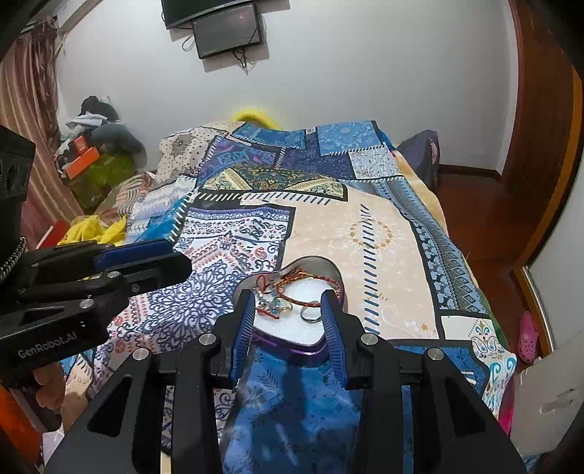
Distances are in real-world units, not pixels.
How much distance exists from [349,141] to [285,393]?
657 millimetres

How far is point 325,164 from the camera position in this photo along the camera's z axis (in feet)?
1.93

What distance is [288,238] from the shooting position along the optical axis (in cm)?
29.1

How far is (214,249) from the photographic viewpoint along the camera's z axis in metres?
0.28

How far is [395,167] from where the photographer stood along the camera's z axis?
19.93 inches

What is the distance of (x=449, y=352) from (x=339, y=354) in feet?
0.47

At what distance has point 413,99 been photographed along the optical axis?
1.04 m

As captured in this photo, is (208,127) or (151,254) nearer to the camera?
(151,254)

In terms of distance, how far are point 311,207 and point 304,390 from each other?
9.36 inches

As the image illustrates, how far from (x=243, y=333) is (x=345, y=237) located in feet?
0.67

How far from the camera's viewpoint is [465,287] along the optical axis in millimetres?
189

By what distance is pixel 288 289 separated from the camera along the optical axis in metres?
0.21

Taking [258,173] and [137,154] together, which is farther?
[137,154]

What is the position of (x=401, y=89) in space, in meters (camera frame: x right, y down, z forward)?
(0.717, -0.935, 1.010)

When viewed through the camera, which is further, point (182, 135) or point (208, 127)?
point (208, 127)

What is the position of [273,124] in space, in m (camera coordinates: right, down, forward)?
(-0.072, -0.737, 1.281)

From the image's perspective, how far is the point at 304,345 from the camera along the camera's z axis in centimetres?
14.3

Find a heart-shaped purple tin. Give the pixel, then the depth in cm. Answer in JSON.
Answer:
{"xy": [292, 350], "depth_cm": 15.0}

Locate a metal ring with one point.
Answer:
(311, 315)
